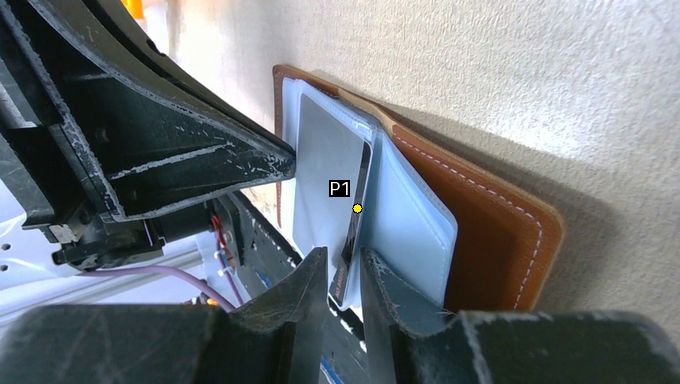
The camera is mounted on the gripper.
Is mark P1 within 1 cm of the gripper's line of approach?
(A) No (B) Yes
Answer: (A)
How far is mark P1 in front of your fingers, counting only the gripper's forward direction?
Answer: 0.6 cm
